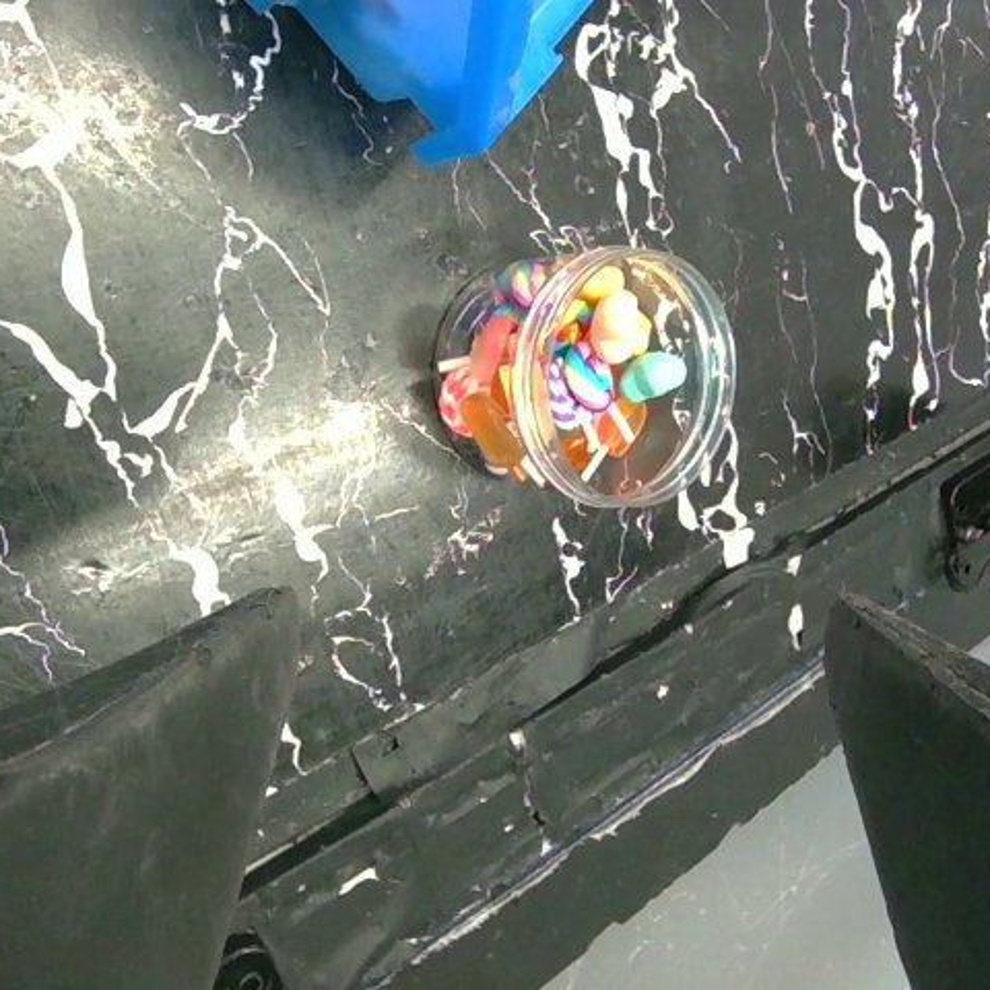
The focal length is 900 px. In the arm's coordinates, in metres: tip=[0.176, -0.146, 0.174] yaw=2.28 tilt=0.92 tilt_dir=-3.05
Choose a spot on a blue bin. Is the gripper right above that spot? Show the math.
Blue bin: at (415, 52)
Spot straight below the gripper: (246, 489)
Gap right in the image ≈ 0.035 m
Gap up in the image ≈ 0.121 m
Image right, in the arm's axes = (cos(yaw), sin(yaw)) = (cos(2.28), sin(2.28)) = (-0.651, 0.759)
Image up, in the arm's axes = (-sin(yaw), cos(yaw)) = (-0.759, -0.651)
Move = gap right × image right + gap up × image up = 0.035 × (-0.651, 0.759) + 0.121 × (-0.759, -0.651) = (-0.115, -0.052) m
Target = tip + move = (0.176, -0.146) + (-0.115, -0.052) = (0.061, -0.198) m
Distance to move = √((-0.115)² + (-0.052)²) = 0.126 m
Lined up (within 0.02 m)? 0.126 ≥ 0.02, so no
